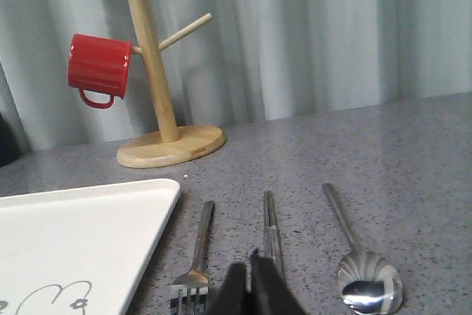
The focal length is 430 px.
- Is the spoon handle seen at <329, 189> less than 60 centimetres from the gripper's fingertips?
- Yes
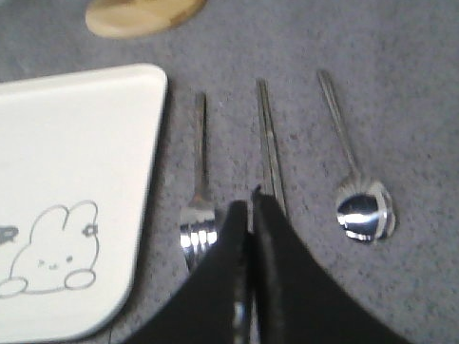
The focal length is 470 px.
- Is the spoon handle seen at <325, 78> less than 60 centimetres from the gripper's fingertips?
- Yes
